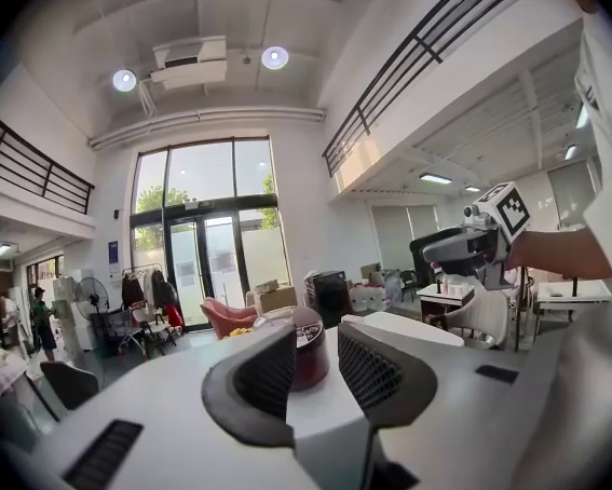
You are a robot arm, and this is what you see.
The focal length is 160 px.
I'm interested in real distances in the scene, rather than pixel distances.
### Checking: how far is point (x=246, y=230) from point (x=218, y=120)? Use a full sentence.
A string stretched from point (x=246, y=230) to point (x=218, y=120) would measure 2870 mm.

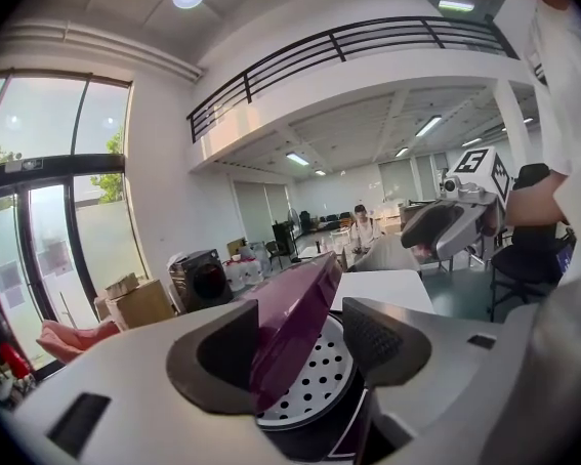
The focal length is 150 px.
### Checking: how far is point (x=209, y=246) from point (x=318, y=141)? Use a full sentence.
A string stretched from point (x=209, y=246) to point (x=318, y=141) would measure 3496 mm.

